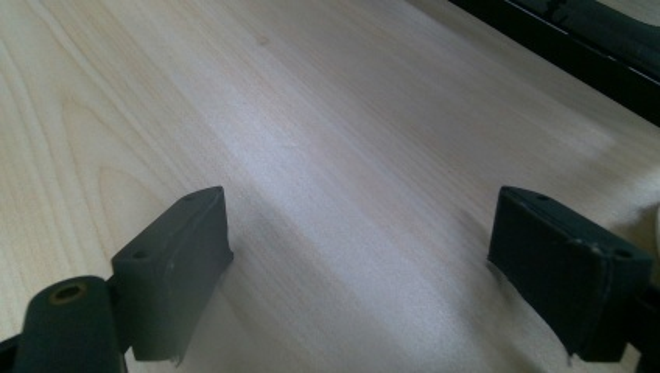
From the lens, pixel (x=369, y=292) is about 9.7 centimetres away.
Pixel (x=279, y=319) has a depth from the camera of 9.4 centimetres.
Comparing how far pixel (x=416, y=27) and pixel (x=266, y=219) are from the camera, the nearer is pixel (x=266, y=219).
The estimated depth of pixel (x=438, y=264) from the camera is 10.1 centimetres.
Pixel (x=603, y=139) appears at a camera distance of 12.2 centimetres.
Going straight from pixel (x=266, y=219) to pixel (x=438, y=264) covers 5.5 centimetres.
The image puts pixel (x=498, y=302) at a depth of 9.6 centimetres.
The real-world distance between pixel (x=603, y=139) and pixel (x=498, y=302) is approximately 7.6 centimetres.
